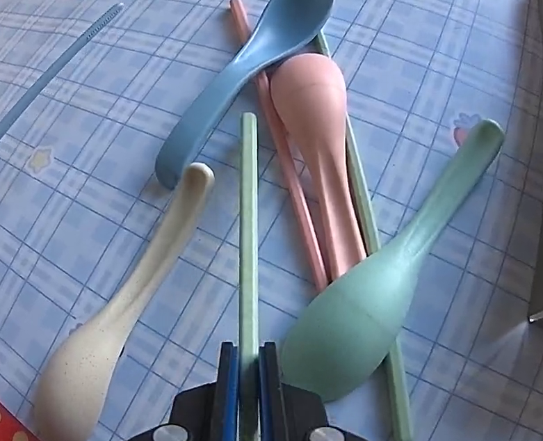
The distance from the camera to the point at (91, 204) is 21 cm.
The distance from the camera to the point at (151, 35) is 25 cm.
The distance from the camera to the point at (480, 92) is 21 cm.
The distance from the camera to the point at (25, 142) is 23 cm.
